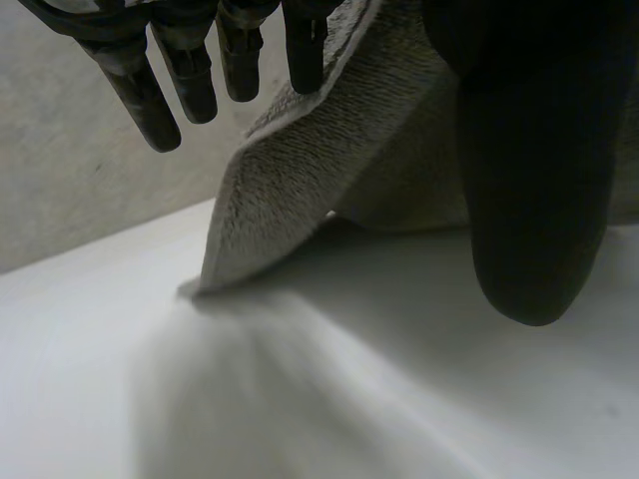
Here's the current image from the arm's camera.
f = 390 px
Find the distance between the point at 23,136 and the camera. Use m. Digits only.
0.516

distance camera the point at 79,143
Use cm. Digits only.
54.8

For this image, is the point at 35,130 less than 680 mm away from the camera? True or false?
true

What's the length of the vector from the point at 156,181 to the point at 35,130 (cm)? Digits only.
16.4

